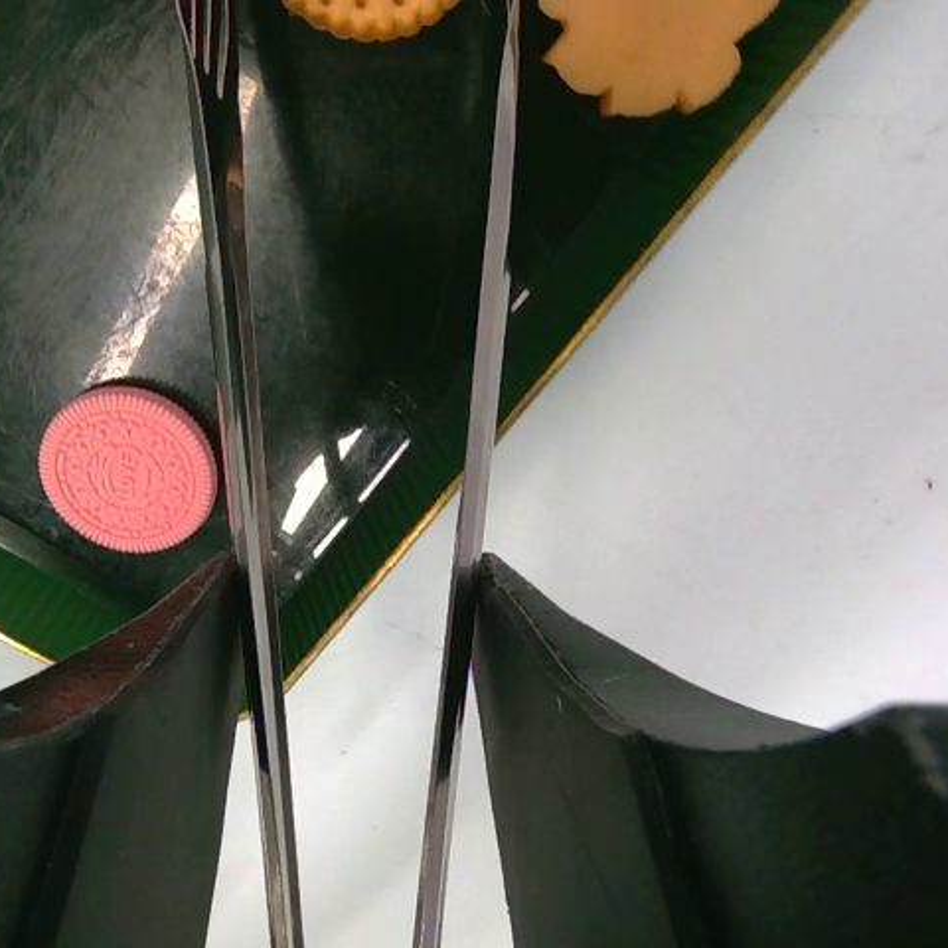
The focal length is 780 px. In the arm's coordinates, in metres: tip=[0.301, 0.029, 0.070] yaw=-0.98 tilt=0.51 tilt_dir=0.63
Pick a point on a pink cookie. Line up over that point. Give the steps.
Pink cookie: pixel (127, 465)
Going straight down, the gripper lands at: (363, 468)
Offset right in the image ≈ -0.058 m
Offset up in the image ≈ 0.004 m
Image right, in the arm's axes = (cos(yaw), sin(yaw)) = (cos(-0.98), sin(-0.98)) = (0.557, -0.830)
Image up, in the arm's axes = (-sin(yaw), cos(yaw)) = (0.830, 0.557)
Move = offset right × image right + offset up × image up = -0.058 × (0.557, -0.830) + 0.004 × (0.830, 0.557) = (-0.029, 0.050) m
Goal = tip + move = (0.301, 0.029) + (-0.029, 0.050) = (0.272, 0.079) m
Length of the move = √((-0.029)² + 0.050²) = 0.058 m
Lined up before moving (within 0.02 m)? 0.058 ≥ 0.02, so no
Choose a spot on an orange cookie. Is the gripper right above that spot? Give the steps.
Orange cookie: pixel (654, 58)
Going straight down, the gripper lands at: (363, 468)
Offset right in the image ≈ 0.057 m
Offset up in the image ≈ 0.091 m
Image right, in the arm's axes = (cos(yaw), sin(yaw)) = (cos(-0.98), sin(-0.98)) = (0.557, -0.830)
Image up, in the arm's axes = (-sin(yaw), cos(yaw)) = (0.830, 0.557)
Move = offset right × image right + offset up × image up = 0.057 × (0.557, -0.830) + 0.091 × (0.830, 0.557) = (0.107, 0.003) m
Goal = tip + move = (0.301, 0.029) + (0.107, 0.003) = (0.408, 0.032) m
Length of the move = √(0.107² + 0.003²) = 0.107 m
Lined up (within 0.02 m)? 0.107 ≥ 0.02, so no
